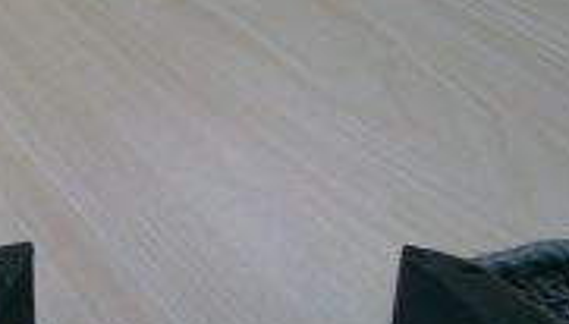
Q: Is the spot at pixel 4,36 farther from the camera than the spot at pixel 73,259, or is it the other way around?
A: the spot at pixel 4,36
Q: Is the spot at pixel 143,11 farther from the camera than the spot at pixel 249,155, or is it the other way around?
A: the spot at pixel 143,11
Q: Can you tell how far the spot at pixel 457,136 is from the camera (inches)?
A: 8.2in
